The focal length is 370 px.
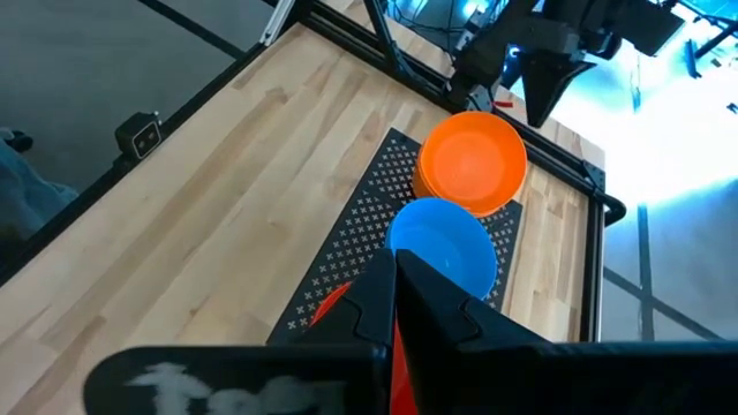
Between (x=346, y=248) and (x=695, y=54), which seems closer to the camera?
(x=346, y=248)

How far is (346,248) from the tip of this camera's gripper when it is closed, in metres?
0.30

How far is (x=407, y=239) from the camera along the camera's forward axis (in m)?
0.41

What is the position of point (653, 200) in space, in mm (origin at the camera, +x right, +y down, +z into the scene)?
(1862, -42, 2432)

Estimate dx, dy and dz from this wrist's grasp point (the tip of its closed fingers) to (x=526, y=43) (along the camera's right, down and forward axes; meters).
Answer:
(0.121, -0.154, 0.202)

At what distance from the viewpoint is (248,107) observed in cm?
62.5

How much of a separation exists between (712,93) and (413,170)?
15.573 ft

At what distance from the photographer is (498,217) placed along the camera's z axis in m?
0.51

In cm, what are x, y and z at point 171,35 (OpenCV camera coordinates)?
(-91.0, -79.4, 173.1)

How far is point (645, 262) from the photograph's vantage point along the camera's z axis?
208.4cm

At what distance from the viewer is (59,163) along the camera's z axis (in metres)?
1.29

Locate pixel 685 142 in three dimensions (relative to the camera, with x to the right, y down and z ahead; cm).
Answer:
(256.7, -51.7, 301.0)

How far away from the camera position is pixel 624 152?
2.61 metres

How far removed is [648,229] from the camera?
2250mm

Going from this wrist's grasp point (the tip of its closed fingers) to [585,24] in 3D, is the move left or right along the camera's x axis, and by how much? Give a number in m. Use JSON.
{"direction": "right", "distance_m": 0.180}

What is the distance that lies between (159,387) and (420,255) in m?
0.39

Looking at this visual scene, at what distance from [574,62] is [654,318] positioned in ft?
6.96

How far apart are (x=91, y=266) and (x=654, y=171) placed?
3.22 m

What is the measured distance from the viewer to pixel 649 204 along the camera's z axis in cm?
239.3

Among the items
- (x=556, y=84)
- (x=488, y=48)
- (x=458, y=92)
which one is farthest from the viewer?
(x=458, y=92)

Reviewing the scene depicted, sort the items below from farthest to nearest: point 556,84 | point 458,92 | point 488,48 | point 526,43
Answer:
point 458,92
point 488,48
point 556,84
point 526,43

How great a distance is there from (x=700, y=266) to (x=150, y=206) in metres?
2.90

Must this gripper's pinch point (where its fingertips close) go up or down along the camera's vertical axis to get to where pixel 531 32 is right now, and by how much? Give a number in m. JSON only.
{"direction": "up", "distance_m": 0.160}

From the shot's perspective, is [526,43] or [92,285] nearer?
[526,43]

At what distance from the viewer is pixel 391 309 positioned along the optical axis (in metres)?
0.07

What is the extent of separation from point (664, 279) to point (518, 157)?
2235 millimetres

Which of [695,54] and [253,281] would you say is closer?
[253,281]
